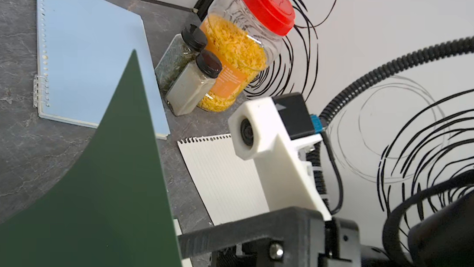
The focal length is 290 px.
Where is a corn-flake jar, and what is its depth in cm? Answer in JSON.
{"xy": [247, 24], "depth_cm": 45.0}
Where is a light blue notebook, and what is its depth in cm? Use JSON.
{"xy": [91, 33], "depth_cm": 46.8}
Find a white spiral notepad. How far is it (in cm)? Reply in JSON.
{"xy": [226, 180], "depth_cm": 50.8}
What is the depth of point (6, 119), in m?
0.332
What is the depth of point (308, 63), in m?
0.644
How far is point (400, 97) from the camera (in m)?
0.544
